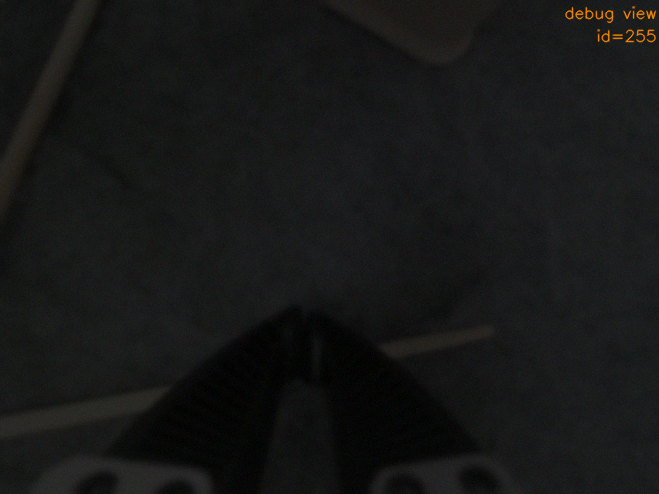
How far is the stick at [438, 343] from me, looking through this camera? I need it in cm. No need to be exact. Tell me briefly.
Approximately 16 centimeters.

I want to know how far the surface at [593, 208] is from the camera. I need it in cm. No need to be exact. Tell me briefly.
Around 19 centimeters.

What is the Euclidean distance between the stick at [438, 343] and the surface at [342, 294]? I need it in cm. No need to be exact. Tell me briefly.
Close to 4 centimeters.

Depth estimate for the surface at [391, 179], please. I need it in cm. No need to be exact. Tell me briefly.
Looks like 17 centimeters.

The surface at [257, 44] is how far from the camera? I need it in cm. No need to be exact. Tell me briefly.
Maybe 16 centimeters.

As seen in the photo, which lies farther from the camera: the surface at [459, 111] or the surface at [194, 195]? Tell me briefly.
The surface at [459, 111].

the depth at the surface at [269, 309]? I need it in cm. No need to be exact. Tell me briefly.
Close to 15 centimeters.

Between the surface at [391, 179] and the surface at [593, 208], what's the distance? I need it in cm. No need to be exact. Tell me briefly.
Somewhere around 9 centimeters.

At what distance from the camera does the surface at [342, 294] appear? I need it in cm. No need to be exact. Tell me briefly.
Maybe 16 centimeters.

